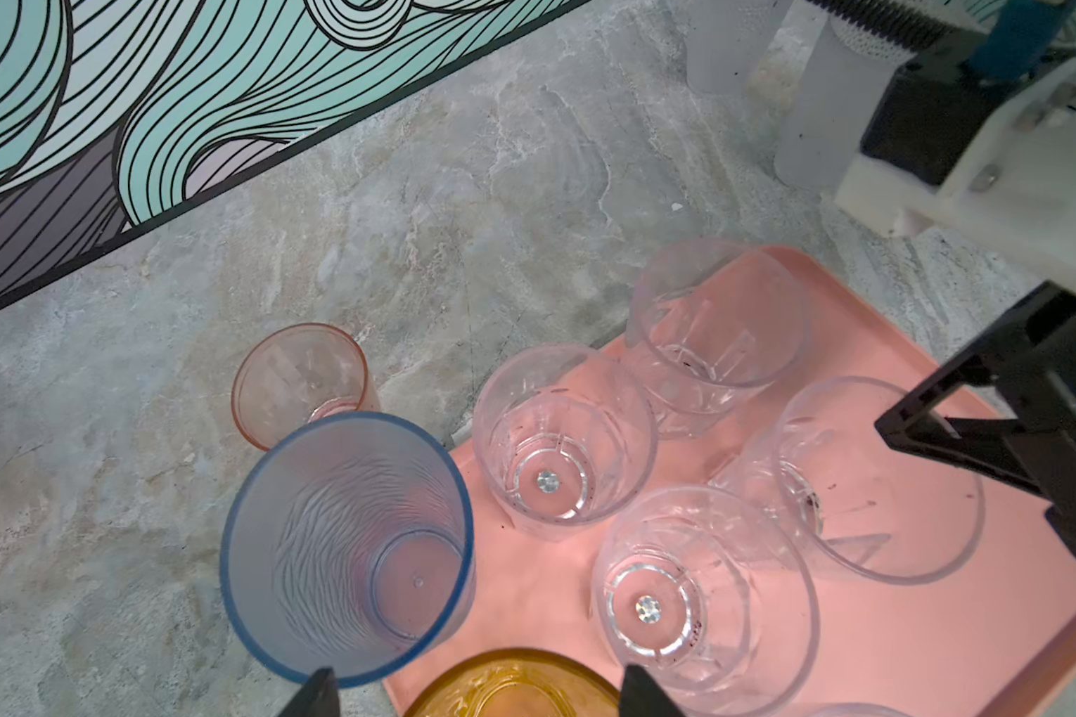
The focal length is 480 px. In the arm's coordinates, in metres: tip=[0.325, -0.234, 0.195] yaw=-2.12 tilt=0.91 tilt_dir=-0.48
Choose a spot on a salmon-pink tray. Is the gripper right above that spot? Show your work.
Salmon-pink tray: at (963, 651)
Spot straight below the gripper: (489, 679)
Offset right in the image: about 0.243 m
Offset up in the image: about 0.006 m
Image right, in the arm's axes = (cos(yaw), sin(yaw)) = (cos(-2.12), sin(-2.12)) = (-0.522, -0.853)
Image up, in the arm's axes = (-sin(yaw), cos(yaw)) = (0.853, -0.522)
Move = offset right * image right + offset up * image up = 0.243 * (-0.522, -0.853) + 0.006 * (0.853, -0.522) = (-0.122, -0.210) m
Goal = tip + move = (0.325, -0.234) + (-0.122, -0.210) = (0.203, -0.444) m
Length of the move = sqrt((-0.122)^2 + (-0.210)^2) = 0.243 m
Lined up (within 0.02 m)? 0.243 >= 0.02, so no
